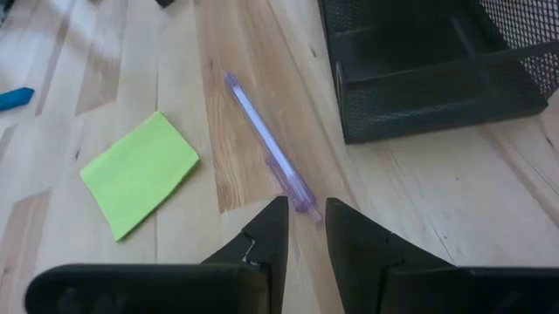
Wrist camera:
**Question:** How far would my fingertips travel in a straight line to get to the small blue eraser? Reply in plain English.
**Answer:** Approximately 14.4 inches.

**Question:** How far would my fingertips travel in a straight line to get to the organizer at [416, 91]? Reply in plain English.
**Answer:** Approximately 3.9 inches.

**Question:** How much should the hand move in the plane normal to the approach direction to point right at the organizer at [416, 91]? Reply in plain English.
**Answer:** You'd move 2.5 inches right and 1.4 inches up.

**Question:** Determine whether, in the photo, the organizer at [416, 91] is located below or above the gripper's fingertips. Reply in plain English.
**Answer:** In the photo, the organizer at [416, 91] is above the gripper's fingertips.

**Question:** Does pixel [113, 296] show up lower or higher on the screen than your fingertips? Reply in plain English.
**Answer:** In the photo, pixel [113, 296] appears lower than the fingertips.

